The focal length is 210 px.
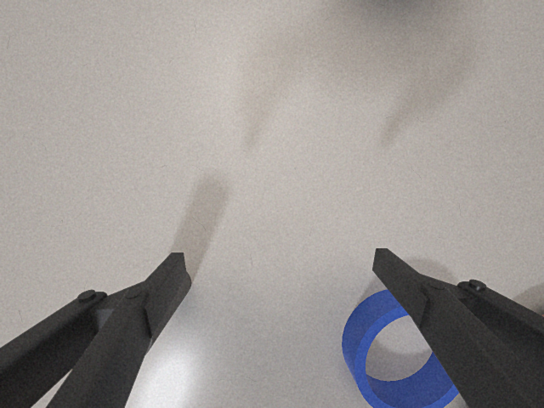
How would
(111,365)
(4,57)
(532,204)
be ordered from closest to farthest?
(111,365) < (4,57) < (532,204)

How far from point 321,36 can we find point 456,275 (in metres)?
0.23

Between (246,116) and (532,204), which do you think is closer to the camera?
(246,116)

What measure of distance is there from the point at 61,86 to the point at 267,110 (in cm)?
14.7

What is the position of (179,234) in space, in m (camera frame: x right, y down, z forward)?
(-0.071, 0.023, 0.164)

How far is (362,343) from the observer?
15.5 cm

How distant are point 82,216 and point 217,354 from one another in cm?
15.0

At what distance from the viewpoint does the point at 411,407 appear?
163 millimetres

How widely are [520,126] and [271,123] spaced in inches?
8.17

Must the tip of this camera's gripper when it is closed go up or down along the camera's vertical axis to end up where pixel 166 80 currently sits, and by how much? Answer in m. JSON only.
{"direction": "up", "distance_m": 0.119}

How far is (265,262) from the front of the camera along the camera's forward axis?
6.72 inches

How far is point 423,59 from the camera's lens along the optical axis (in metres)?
0.17

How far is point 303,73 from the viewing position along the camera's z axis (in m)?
0.16

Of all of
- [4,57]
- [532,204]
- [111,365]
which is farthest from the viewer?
[532,204]

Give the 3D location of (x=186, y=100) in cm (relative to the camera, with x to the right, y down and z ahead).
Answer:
(-6.3, -7.7, 15.7)

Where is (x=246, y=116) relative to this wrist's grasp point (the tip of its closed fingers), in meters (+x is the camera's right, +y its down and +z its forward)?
(-0.024, -0.095, 0.056)

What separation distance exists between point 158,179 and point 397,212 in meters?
0.19

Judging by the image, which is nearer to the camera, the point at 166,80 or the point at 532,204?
the point at 166,80

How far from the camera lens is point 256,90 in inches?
6.31

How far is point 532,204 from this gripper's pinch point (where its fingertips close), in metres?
0.23

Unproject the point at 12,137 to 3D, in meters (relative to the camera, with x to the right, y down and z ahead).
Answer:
(-0.185, -0.048, 0.151)

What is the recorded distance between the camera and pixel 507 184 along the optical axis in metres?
0.18

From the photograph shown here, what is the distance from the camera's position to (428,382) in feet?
0.57

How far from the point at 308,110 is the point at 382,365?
225 mm

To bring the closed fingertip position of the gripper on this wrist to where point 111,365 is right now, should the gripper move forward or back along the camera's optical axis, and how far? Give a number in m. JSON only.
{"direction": "back", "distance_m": 0.054}

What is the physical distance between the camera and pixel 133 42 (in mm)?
152
